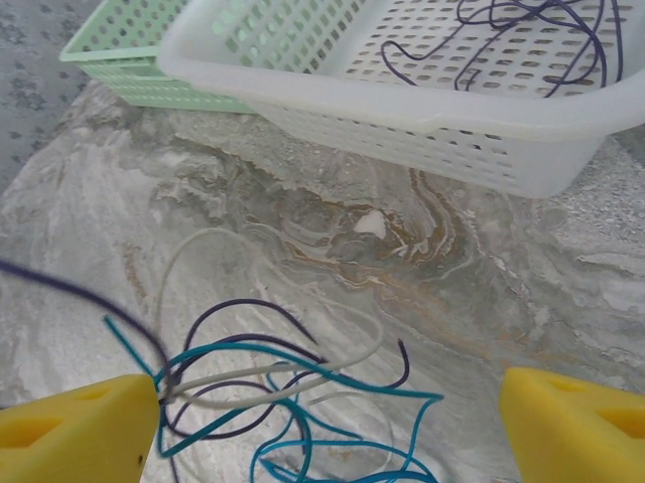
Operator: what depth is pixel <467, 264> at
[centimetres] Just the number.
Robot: 20.5
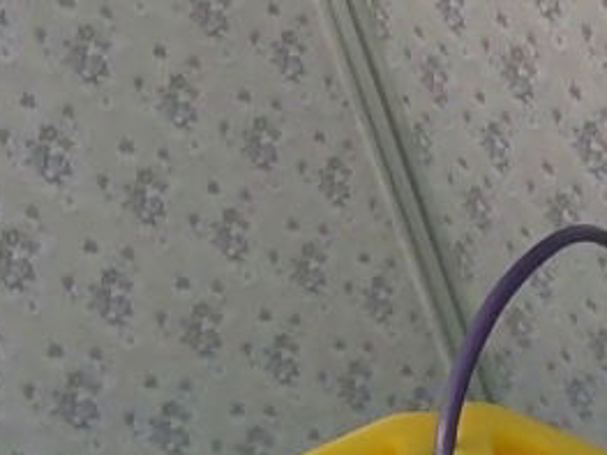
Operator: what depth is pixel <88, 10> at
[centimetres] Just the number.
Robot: 76.4
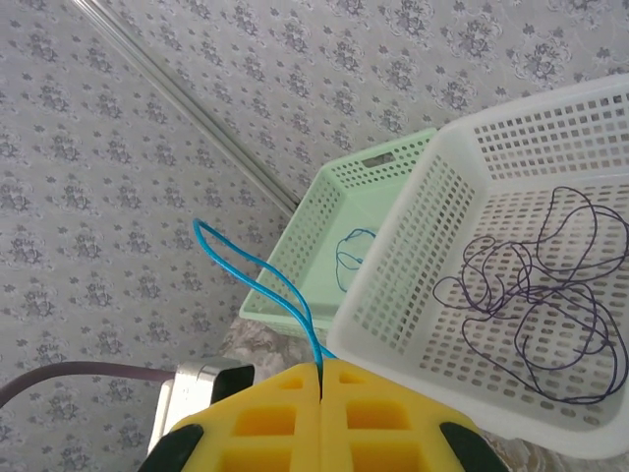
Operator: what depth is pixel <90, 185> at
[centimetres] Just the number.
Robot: 67.9
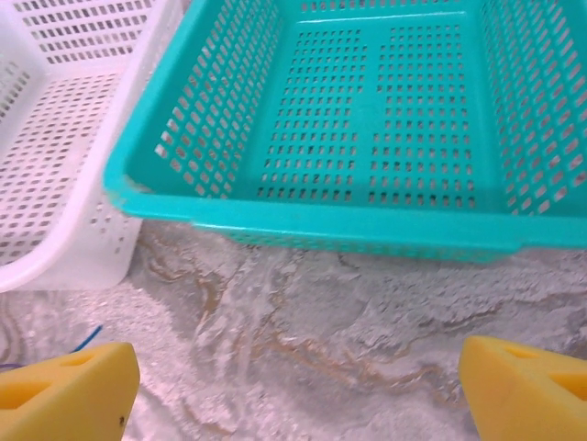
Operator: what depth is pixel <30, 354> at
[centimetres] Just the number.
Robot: 25.9
